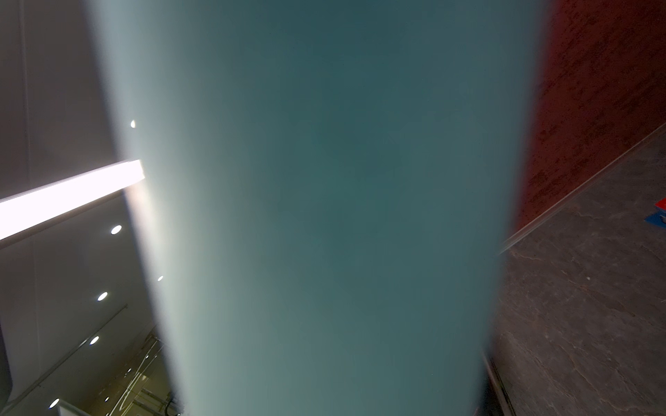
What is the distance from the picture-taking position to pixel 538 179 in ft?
1.902

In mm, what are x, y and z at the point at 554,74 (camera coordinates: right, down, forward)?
(478, -255, 491)

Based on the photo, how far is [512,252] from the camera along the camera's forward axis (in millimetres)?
572

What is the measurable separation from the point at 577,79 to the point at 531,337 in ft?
1.637

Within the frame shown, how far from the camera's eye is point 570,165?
1.822 ft

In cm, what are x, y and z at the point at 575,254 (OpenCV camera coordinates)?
(47.8, 9.1, 45.1)

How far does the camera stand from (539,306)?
0.453 m

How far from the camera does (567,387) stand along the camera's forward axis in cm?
36.0

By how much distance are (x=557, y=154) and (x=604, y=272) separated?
0.905 ft

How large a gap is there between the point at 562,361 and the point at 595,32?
0.575 metres

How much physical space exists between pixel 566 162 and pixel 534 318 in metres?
0.359

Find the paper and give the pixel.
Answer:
(325, 215)

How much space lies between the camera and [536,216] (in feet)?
2.023

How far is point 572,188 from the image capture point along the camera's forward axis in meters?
0.572

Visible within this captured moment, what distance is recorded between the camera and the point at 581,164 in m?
0.549

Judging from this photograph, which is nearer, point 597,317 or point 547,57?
point 597,317
